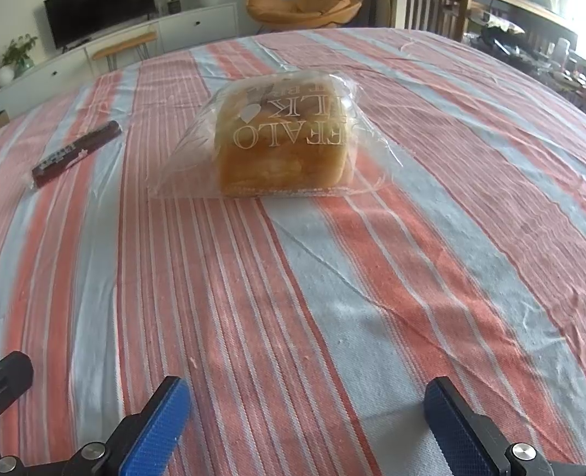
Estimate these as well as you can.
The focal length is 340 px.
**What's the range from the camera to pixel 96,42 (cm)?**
194.9 cm.

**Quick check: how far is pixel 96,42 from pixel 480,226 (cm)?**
284.9 cm.

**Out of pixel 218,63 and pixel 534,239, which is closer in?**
Pixel 534,239.

